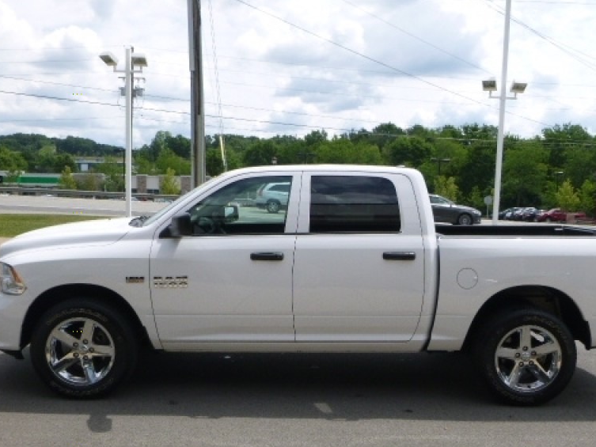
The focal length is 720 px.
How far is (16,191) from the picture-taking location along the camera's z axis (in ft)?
208

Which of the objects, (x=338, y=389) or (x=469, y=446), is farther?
(x=338, y=389)

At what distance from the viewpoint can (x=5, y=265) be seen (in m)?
5.67

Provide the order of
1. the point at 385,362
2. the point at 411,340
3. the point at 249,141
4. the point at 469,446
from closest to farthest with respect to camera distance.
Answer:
the point at 469,446 < the point at 411,340 < the point at 385,362 < the point at 249,141

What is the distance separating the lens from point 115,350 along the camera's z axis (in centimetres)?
561

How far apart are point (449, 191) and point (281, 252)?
2506 inches

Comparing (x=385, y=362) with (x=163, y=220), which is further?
(x=385, y=362)

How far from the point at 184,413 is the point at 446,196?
64271 mm

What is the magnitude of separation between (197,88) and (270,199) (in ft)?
41.1

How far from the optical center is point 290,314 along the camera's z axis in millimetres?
5608

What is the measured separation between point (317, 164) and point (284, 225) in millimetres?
678

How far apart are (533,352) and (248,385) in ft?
7.82

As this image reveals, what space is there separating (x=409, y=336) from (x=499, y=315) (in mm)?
737

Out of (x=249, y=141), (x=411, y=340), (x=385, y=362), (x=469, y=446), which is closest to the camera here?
(x=469, y=446)

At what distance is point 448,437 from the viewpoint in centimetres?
498

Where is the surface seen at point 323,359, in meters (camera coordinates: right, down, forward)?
(0.25, 1.35, 7.10)

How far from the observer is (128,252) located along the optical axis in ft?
18.4

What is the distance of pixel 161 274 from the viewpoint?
5.59m

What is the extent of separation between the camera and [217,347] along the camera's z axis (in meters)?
5.68

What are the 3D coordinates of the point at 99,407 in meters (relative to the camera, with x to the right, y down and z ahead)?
(-1.51, 1.40, 5.52)

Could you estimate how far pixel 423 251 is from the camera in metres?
5.57

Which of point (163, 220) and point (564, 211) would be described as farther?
point (564, 211)

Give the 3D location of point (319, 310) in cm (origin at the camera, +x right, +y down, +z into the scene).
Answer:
(17, 68, 560)
